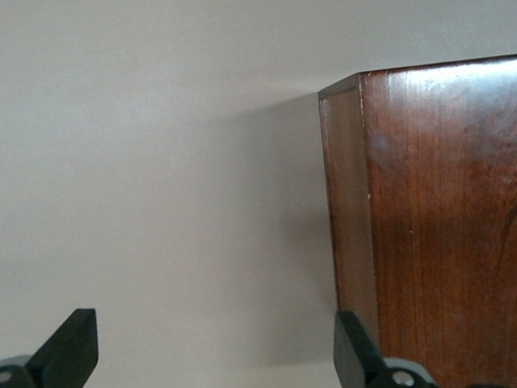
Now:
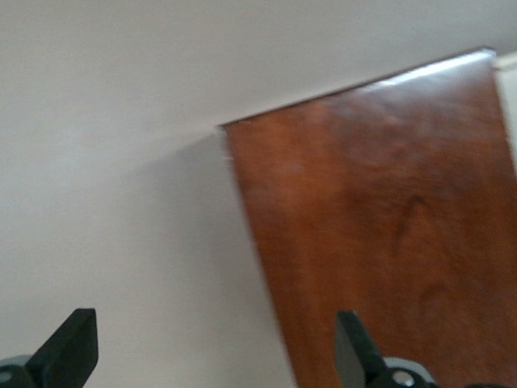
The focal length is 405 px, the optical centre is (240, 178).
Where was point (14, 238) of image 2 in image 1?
[89, 163]
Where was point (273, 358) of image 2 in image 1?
[321, 327]
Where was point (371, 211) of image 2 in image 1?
[491, 184]
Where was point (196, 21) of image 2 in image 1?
out of view
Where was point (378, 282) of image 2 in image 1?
[483, 257]
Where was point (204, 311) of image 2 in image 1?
[263, 269]
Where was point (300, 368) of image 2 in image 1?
[387, 329]
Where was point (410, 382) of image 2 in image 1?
on the gripper
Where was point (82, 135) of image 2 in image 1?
[177, 72]
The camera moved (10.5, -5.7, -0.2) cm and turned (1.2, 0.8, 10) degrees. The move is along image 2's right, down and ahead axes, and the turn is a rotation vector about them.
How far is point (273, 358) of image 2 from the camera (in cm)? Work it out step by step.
Match in image 1: (321, 327)
Lens distortion: small
Without the rotation = (321, 327) rotated by (-1.2, -0.8, -10) degrees = (341, 320)
Disparity in x = 341 - 273 = 68 px
Pixels from centre = 341 - 240 = 101 px
Depth = (focal length * move right - pixels from centre * move ahead) / disparity = (405 * 10.5 - 101 * (-0.2)) / 68 = (4252.5 - (-20.2)) / 68 = 4272.7 / 68 = 62.8 cm
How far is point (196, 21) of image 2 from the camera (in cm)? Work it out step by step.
Match in image 1: out of view, so can't triangulate
Depth by eye: about 56.5 cm
